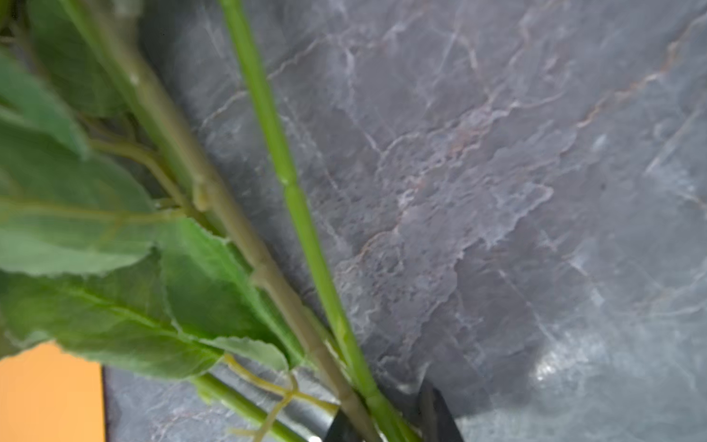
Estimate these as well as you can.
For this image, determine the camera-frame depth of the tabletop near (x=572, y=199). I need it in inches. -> 2.8
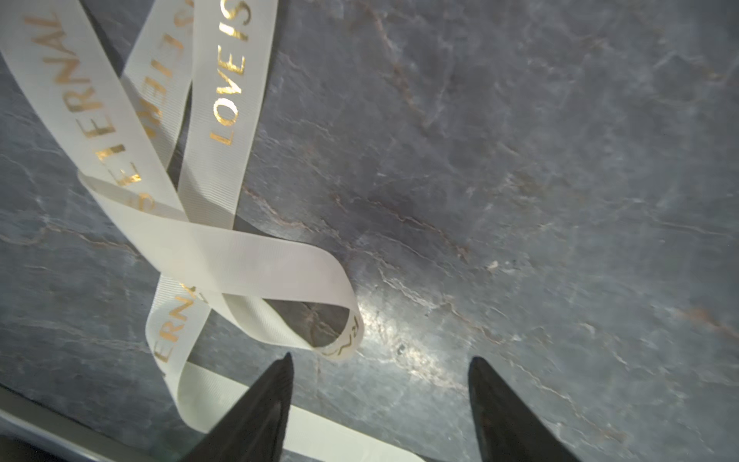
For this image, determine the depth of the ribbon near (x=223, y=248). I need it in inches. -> 4.5
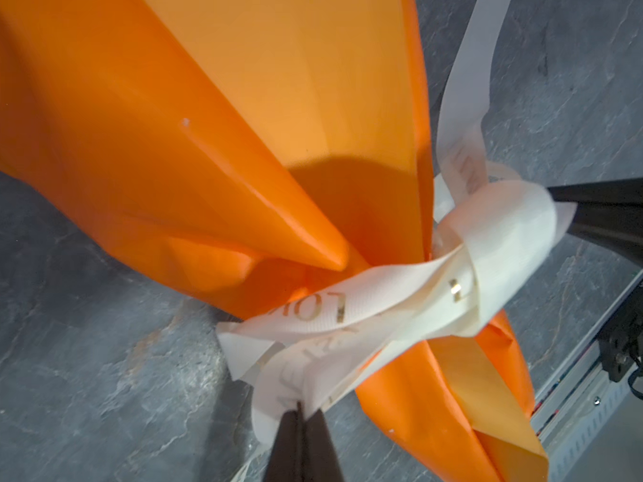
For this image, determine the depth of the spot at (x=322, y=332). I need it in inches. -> 3.8
